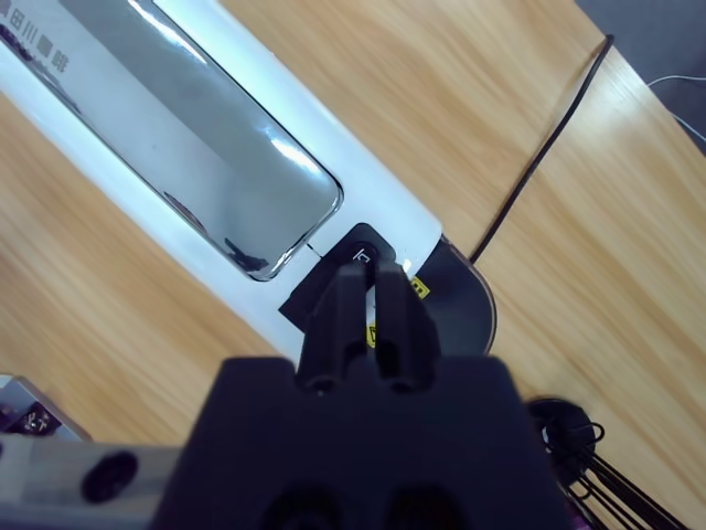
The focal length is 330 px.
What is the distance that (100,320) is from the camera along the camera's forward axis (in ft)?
1.096

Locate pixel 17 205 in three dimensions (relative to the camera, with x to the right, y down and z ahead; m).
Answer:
(-0.351, -0.076, 0.322)

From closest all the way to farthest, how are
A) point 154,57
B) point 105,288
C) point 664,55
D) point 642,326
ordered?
1. point 154,57
2. point 105,288
3. point 642,326
4. point 664,55

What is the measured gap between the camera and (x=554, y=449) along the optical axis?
353 millimetres

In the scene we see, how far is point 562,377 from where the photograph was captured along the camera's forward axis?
0.360 m

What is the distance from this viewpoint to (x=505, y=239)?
345 millimetres

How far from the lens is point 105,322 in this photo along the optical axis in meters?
0.334

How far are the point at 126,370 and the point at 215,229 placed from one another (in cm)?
31.0

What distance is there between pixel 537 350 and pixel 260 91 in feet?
1.177

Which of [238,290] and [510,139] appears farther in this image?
[510,139]

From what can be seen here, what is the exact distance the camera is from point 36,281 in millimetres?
328

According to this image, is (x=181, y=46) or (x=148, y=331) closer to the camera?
(x=181, y=46)

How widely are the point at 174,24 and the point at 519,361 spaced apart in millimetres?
384

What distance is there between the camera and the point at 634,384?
14.31 inches

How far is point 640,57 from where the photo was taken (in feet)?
3.486

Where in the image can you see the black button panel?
[355,257]

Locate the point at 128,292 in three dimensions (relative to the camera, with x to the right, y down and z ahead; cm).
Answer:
(-23.8, 1.2, 33.3)

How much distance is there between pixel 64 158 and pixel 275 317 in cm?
35.3
